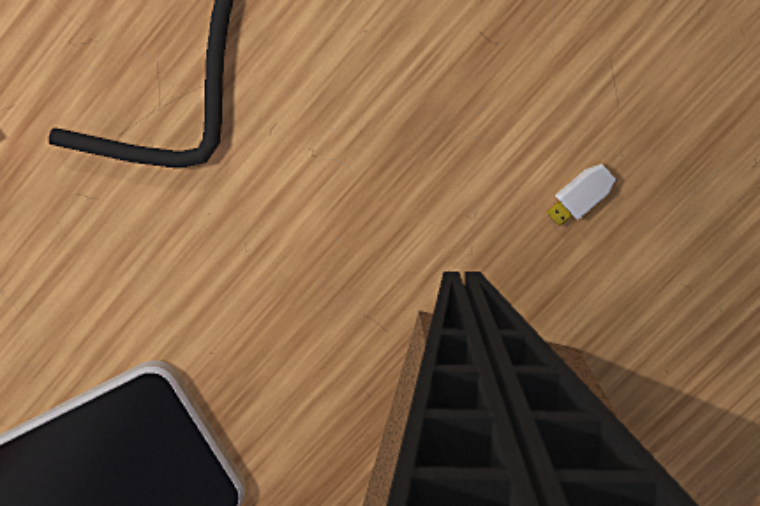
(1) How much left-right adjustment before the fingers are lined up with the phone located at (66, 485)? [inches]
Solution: Left: 5.6in
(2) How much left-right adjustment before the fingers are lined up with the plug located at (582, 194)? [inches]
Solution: Right: 2.7in
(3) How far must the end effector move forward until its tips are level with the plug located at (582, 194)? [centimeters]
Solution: 16.9cm
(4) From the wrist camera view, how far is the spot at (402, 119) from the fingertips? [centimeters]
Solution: 17.3cm
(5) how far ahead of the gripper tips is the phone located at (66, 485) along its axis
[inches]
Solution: 6.4in
